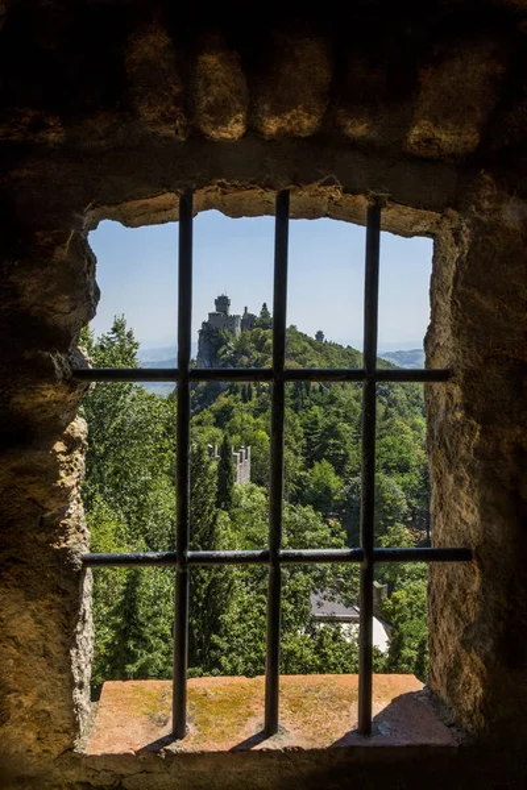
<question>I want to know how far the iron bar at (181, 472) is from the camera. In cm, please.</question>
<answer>146.4 cm.</answer>
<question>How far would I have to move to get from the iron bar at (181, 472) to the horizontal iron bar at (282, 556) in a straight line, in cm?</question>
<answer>24.5 cm.</answer>
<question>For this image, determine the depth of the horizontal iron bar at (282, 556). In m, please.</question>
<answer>1.480 m.</answer>
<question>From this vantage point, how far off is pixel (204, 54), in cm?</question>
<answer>134.9 cm.</answer>
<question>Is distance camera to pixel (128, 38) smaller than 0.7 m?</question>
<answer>No.</answer>
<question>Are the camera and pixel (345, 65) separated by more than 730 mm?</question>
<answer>Yes.</answer>
